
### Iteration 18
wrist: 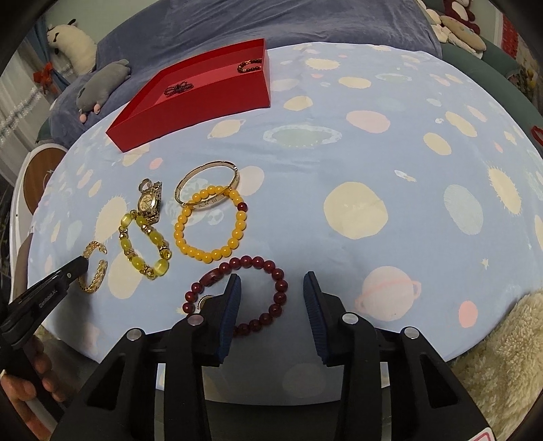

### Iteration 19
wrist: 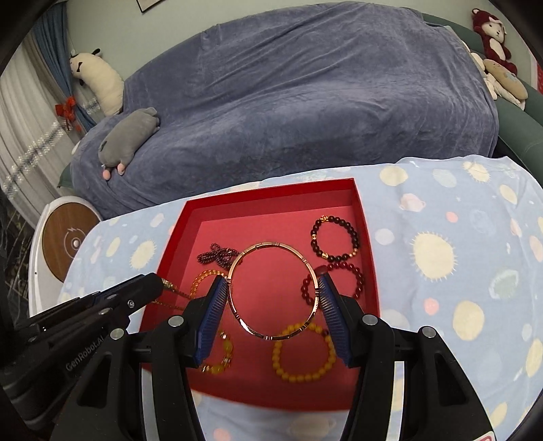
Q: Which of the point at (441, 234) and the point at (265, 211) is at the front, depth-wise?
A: point at (441, 234)
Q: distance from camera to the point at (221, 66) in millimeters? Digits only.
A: 847
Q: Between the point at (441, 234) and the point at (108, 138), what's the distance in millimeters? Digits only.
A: 1296
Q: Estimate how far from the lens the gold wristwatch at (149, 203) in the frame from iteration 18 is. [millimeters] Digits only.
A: 166
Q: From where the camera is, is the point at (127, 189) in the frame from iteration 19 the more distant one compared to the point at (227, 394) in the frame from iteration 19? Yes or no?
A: Yes
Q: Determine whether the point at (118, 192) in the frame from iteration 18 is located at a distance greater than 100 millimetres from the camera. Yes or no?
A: Yes
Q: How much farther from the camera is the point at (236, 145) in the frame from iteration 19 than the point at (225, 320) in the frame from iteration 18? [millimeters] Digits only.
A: 627
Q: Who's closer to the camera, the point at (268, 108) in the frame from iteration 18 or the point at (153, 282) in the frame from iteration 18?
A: point at (153, 282) in the frame from iteration 18
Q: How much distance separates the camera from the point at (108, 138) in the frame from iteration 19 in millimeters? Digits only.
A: 768
